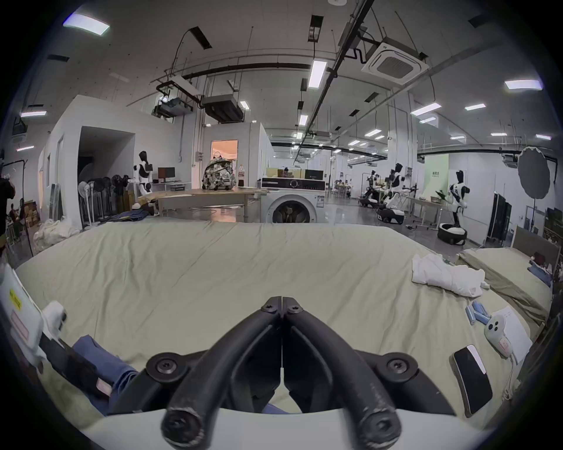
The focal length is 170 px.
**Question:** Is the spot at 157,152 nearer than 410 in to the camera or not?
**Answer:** yes

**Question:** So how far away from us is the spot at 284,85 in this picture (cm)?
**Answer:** About 558.2 cm.

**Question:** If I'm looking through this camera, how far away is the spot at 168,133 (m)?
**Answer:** About 4.576 m from the camera.

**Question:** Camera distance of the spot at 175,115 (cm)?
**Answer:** About 453.0 cm from the camera.

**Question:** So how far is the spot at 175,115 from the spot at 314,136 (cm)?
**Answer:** I get 631.8 cm.

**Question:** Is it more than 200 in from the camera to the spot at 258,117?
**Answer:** yes

